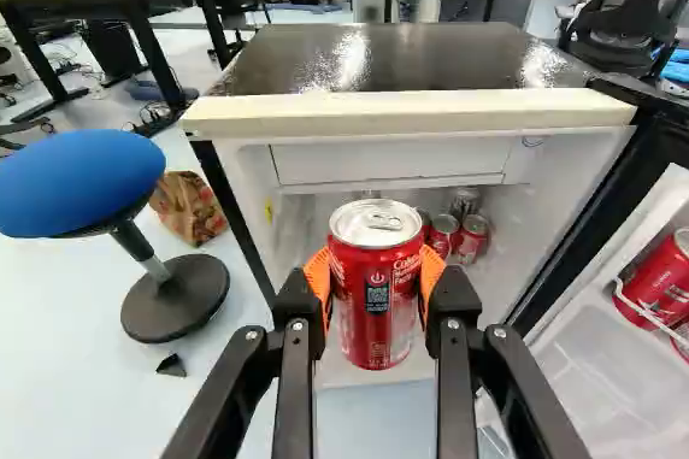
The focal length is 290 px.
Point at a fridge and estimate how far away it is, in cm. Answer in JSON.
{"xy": [408, 116], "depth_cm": 26.1}
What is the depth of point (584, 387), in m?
0.376
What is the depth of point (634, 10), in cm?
129.6
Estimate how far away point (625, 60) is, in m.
1.491
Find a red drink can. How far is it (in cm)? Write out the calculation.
Location: (376, 323)
Edges: (380, 199), (380, 369)
Apparent size = 369 − 199 = 170 px
Real size ≈ 10.2 cm
Depth = focal length × real size / apparent size = 290 × 10.2 / 170 = 17.4 cm
